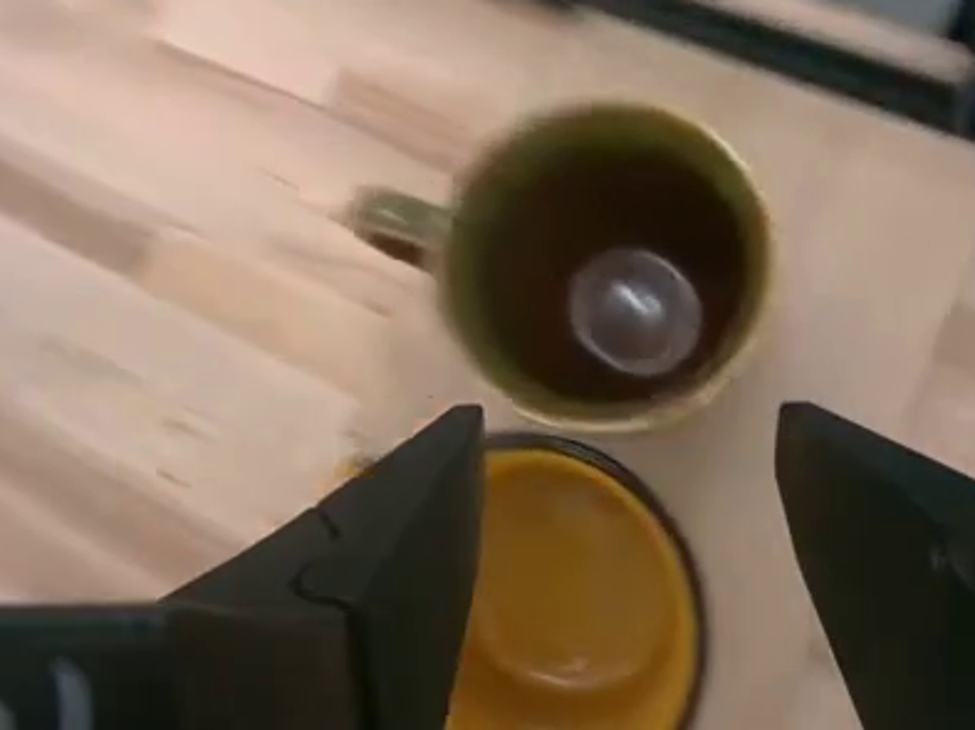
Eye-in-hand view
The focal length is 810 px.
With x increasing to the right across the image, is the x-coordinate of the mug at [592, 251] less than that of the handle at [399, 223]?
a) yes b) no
b

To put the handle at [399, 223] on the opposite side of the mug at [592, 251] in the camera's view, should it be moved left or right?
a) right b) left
a

